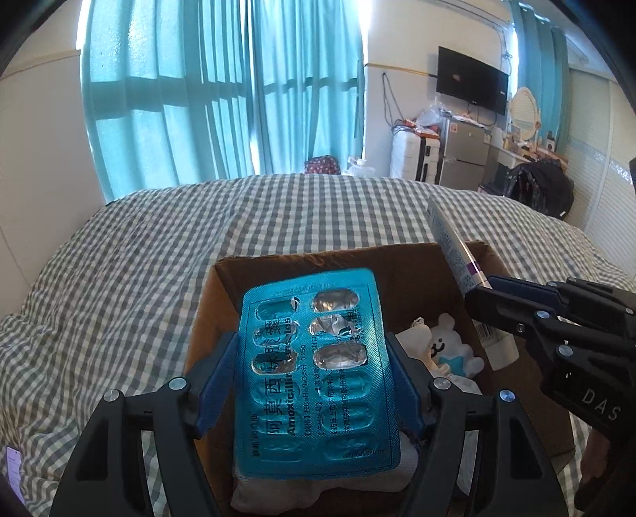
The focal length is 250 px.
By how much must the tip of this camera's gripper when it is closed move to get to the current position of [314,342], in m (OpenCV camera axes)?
(0.003, -0.005, -0.027)

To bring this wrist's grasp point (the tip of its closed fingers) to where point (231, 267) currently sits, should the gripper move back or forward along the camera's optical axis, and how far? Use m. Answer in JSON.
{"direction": "forward", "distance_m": 0.029}

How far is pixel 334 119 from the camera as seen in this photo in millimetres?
1776

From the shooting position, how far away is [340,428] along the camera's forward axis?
7.9 cm

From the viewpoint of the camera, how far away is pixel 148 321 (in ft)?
0.735

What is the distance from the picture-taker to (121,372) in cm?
17.7

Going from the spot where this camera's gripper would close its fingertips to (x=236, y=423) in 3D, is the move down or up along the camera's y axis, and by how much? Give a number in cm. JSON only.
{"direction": "down", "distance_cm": 2.7}

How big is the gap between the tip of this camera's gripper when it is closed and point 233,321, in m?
0.070

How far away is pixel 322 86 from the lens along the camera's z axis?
5.178 ft

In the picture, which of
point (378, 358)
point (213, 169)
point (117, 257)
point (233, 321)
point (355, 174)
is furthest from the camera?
point (355, 174)

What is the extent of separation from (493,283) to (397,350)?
8.3 centimetres

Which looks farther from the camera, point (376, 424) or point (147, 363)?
point (147, 363)

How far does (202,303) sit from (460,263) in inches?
6.06

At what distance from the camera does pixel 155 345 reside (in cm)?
20.1

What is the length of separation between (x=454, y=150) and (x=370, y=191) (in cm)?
151.2

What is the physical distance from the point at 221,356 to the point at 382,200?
353 millimetres

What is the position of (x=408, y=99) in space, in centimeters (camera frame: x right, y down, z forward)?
(78.7, -136.7, 145.8)

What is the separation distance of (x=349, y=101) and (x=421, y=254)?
204.7cm

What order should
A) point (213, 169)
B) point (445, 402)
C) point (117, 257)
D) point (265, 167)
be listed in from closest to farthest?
point (445, 402)
point (117, 257)
point (213, 169)
point (265, 167)

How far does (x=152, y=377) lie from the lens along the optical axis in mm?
176

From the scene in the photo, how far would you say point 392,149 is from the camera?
170.5 centimetres

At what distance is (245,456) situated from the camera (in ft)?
0.243

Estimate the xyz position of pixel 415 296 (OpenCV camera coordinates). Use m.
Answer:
(0.090, 0.020, 0.191)

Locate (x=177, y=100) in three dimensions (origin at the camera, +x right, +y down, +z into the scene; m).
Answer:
(-0.564, -0.734, 0.742)

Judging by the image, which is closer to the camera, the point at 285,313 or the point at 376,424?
the point at 376,424

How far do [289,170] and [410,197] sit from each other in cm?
189.2
